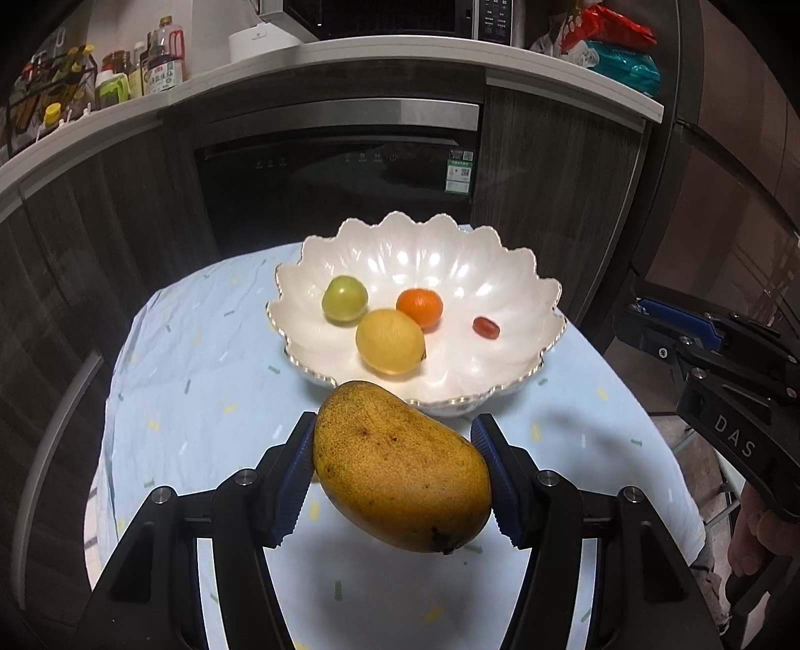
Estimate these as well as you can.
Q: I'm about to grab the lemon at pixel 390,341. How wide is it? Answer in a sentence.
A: From the image, the width of the lemon at pixel 390,341 is estimated at 5.7 centimeters.
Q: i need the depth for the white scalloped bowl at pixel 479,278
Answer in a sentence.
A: From the viewpoint of this photo, the white scalloped bowl at pixel 479,278 is 36.1 centimeters away.
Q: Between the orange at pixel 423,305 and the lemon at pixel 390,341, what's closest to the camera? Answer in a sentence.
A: Comparing the orange at pixel 423,305 and the lemon at pixel 390,341, the smaller distance from the camera belongs to the lemon.
